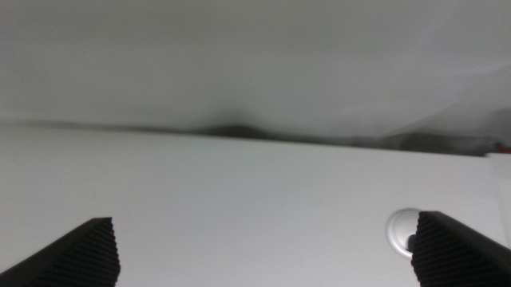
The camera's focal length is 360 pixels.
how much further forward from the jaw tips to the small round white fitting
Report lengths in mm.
That'd be 236 mm.
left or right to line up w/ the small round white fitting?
Right, no doubt.
